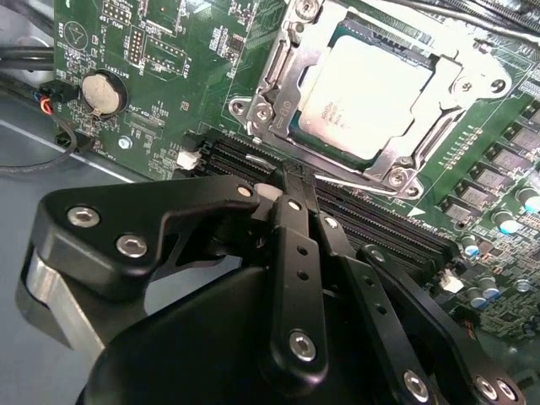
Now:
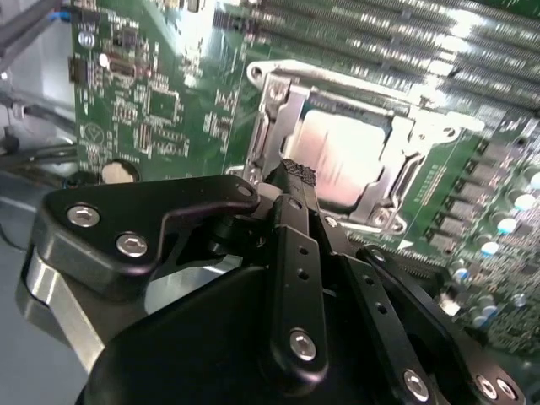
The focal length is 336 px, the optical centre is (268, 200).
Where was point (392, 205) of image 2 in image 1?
[413, 165]
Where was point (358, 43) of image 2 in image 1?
out of view
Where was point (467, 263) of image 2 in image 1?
[478, 240]
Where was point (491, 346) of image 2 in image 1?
[481, 328]
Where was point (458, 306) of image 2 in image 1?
[462, 284]
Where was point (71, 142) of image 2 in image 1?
[47, 45]
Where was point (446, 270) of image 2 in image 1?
[456, 245]
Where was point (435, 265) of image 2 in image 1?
[445, 238]
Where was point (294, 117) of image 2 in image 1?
[322, 43]
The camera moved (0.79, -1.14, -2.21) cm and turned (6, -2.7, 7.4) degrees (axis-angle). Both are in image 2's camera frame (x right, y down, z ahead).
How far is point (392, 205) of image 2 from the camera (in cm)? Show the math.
Same point in image 1: (413, 165)
Lens distortion: small
Corrected for the turn = (413, 165) rotated by (-6, 2.7, -7.4) degrees = (427, 180)
Disparity in x = 427 - 392 = 35 px
Pixels from centre = 427 - 268 = 159 px
Depth = (focal length * move right - pixels from centre * move ahead) / disparity = (336 * 0.79 - 159 * (-2.21)) / 35 = (265.44 - (-351.39)) / 35 = 616.83 / 35 = 17.6 cm
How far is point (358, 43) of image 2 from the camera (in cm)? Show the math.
Same point in image 1: out of view, so can't triangulate
Estimated depth ~ 14.4 cm
